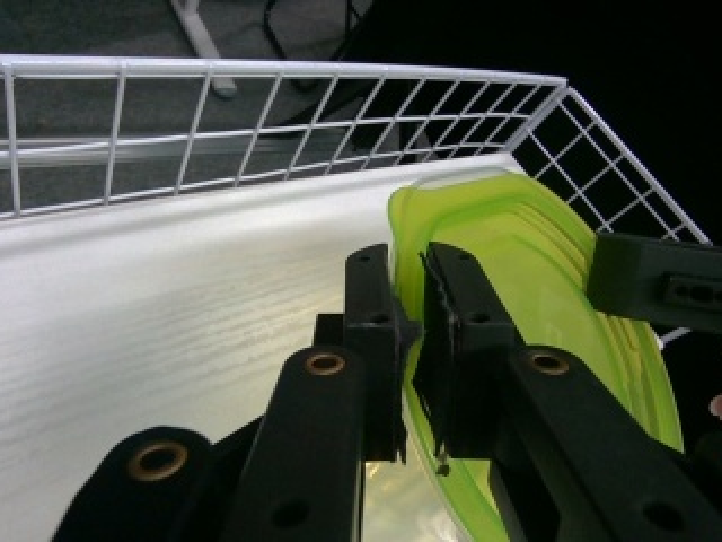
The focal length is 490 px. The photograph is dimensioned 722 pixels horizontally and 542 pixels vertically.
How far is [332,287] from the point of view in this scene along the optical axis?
0.19 meters

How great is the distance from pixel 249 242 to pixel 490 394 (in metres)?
0.12

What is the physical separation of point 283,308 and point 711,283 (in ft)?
0.44

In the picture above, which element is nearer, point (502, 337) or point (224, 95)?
point (502, 337)

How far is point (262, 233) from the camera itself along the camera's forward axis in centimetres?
18.8

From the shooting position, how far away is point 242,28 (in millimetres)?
1686

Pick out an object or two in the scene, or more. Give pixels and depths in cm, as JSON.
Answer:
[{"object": "bowl", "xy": [560, 294], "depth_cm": 16.1}, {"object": "white basket grid", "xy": [222, 102], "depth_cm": 143.8}]

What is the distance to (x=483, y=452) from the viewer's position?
84 millimetres

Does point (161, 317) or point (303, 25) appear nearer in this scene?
point (161, 317)

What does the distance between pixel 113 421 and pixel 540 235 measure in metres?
0.14

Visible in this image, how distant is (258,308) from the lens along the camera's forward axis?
0.558 ft

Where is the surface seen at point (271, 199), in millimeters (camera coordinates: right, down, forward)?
(-36, -29, 199)

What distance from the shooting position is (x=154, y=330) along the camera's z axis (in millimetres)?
148

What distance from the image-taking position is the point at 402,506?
0.506 feet

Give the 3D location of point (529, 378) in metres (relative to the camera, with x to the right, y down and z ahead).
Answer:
(0.023, 0.015, 0.067)

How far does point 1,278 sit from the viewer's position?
135 mm

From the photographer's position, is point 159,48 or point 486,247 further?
point 159,48
